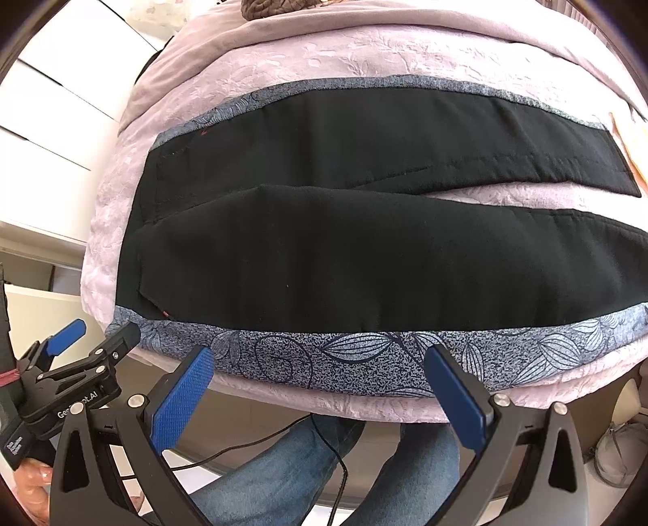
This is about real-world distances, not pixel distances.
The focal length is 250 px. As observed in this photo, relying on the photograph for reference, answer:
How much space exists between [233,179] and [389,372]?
0.686ft

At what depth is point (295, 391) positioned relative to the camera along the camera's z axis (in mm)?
173

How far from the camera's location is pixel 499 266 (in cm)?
14.3

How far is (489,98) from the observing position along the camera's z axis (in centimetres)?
16.4

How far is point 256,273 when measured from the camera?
0.192 m

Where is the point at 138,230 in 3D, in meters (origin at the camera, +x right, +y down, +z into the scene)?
(-0.221, -0.056, 0.244)

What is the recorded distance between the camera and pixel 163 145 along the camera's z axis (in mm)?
257

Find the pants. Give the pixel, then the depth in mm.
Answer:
(364, 263), 169 mm

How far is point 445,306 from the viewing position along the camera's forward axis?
0.505ft

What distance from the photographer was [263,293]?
0.189 m

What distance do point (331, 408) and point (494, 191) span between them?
217mm

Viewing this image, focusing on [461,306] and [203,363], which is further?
[461,306]

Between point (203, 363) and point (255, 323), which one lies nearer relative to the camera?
point (203, 363)

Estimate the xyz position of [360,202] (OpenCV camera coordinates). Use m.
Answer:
(0.029, -0.052, 0.168)

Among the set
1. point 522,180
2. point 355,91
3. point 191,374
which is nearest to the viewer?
point 191,374

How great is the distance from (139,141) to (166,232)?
245 millimetres

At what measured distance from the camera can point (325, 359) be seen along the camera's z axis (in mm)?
170

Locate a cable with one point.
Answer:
(324, 436)

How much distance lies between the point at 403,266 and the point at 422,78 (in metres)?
0.214
